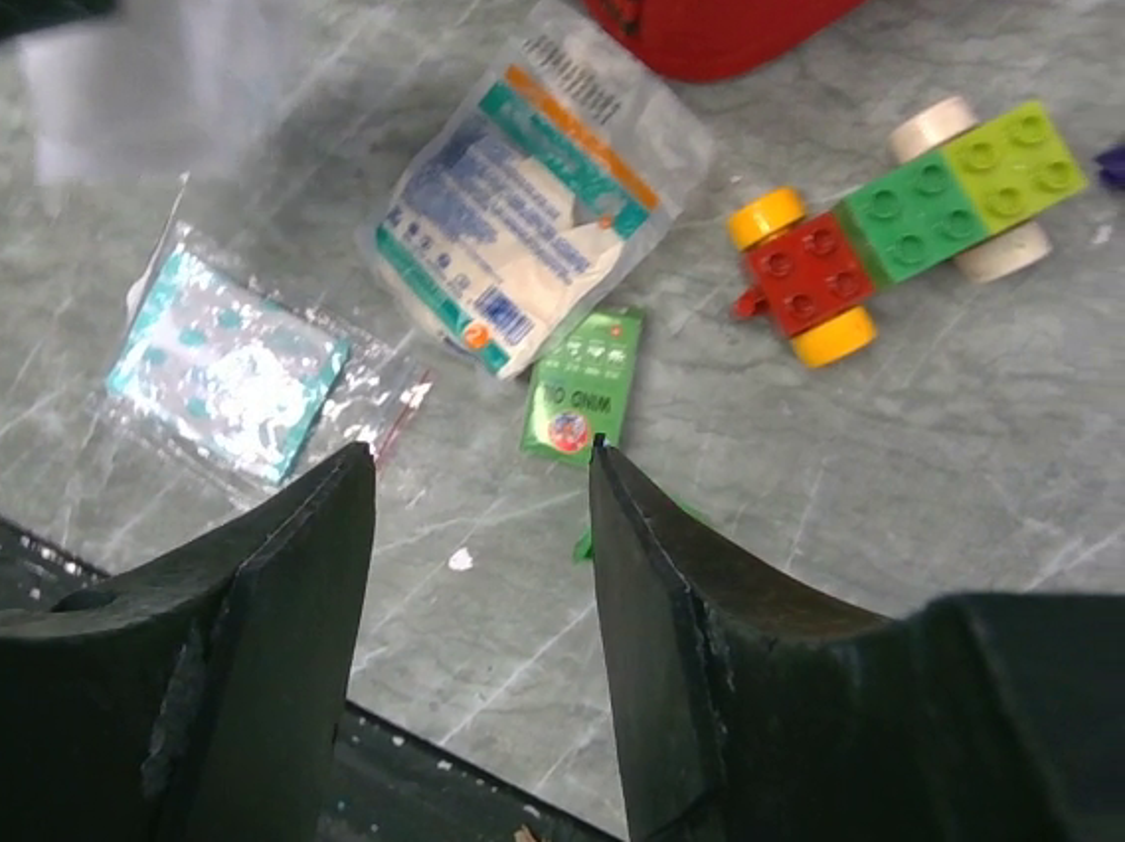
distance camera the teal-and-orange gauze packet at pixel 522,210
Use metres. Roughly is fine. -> Around 0.29m
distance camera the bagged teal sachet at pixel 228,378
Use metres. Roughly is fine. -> Around 0.32m
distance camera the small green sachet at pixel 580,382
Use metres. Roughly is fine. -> Around 0.28m
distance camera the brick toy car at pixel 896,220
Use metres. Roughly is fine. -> Around 0.24m
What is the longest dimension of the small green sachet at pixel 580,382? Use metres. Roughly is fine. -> Around 0.06m
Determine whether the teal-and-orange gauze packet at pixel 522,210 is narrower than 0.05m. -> No
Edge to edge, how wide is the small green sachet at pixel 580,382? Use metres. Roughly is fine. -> Around 0.04m
